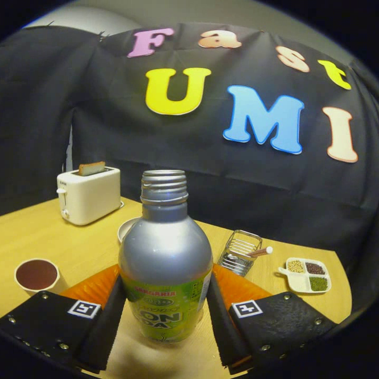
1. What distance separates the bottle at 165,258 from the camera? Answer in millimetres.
Around 86 mm.
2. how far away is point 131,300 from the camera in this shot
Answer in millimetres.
It's roughly 95 mm from the lens.
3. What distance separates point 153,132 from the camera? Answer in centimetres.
Estimated at 71.2 cm.
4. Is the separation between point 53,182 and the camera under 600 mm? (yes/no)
No
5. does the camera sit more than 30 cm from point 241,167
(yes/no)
Yes
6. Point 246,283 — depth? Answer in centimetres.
The depth is 10.1 cm.
